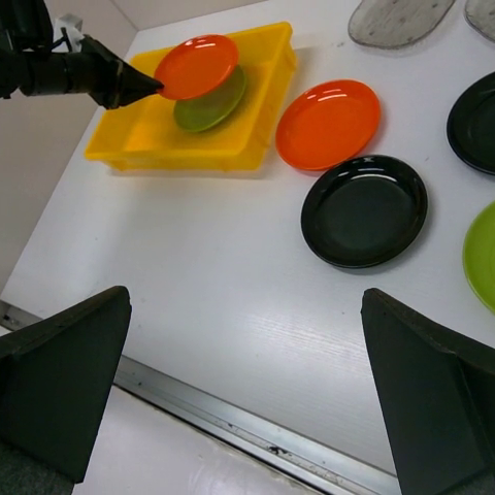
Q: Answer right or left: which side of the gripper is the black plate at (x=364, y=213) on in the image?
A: Right.
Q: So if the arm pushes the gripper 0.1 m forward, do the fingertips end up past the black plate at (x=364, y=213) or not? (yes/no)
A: No.
